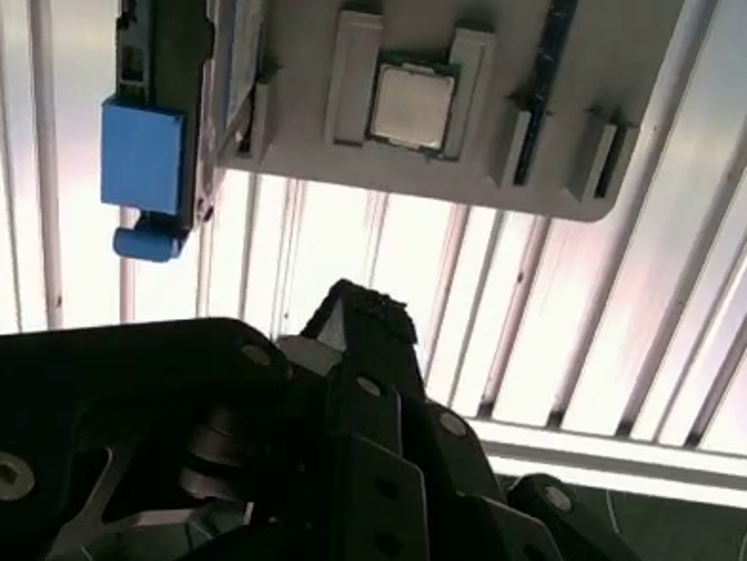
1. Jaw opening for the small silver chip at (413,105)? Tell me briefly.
Best guess: 32 mm.
